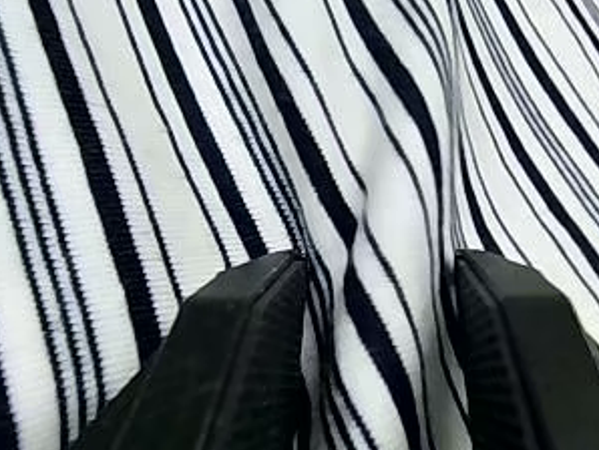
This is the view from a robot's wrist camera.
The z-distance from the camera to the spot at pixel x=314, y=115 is 11 cm.
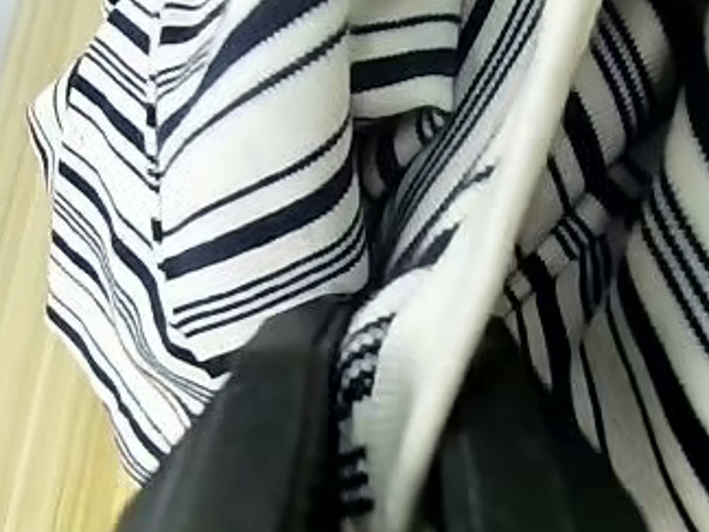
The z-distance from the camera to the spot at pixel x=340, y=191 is 9 cm.
